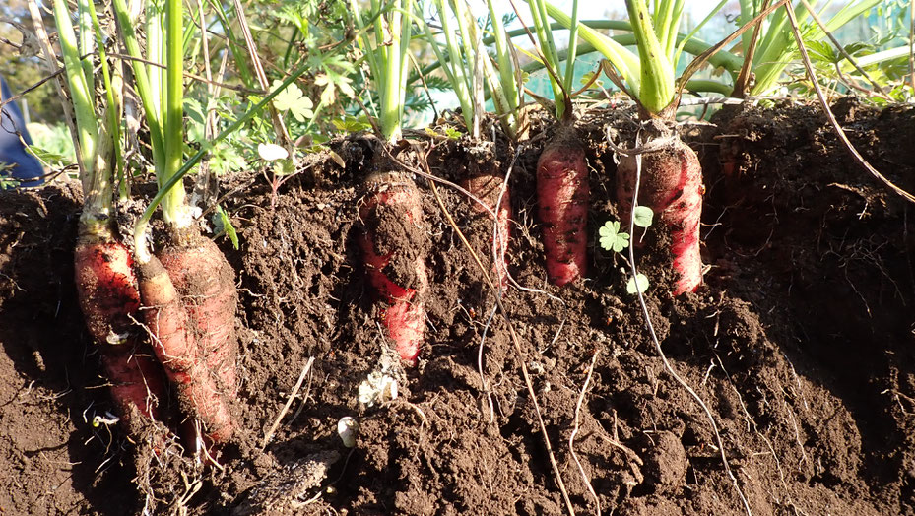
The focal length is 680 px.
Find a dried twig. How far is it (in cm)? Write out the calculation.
Pixel: (288, 403)
Edges: (262, 447), (313, 356)
Span in pixels = √((313 − 262)² + (447 − 356)²) = 104 px
Real span ≈ 6.5 cm
Depth = focal length × real span ÷ span in pixels = 680 × 6.5 ÷ 104 = 42.5 cm
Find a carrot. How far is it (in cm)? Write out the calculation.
Pixel: (396, 257)
Edges: (386, 174), (410, 363)
Span in pixels = √((410 − 386)² + (363 − 174)²) = 191 px
Real span ≈ 12.7 cm
Depth = focal length × real span ÷ span in pixels = 680 × 12.7 ÷ 191 = 45.2 cm
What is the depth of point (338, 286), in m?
0.469
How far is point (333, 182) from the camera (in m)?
0.462
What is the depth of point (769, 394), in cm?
43.0
